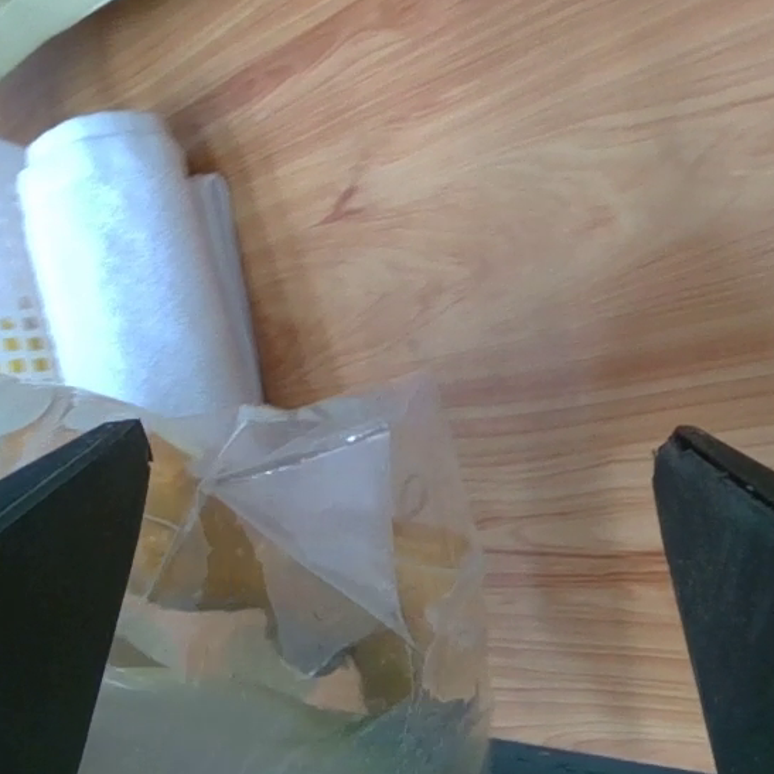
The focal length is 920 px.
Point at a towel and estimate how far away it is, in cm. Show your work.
Position in the image: (130, 222)
Opposite edges: (38, 284), (237, 247)
Size in pixels = sqrt((237 - 38)**2 + (284 - 247)**2) = 202 px
True size ~ 8.4 cm
Distance from the camera = focal length * true size / size in pixels = 920 * 8.4 / 202 = 38.3 cm
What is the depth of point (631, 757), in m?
0.29
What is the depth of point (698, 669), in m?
0.12
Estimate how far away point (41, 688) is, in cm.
10.7
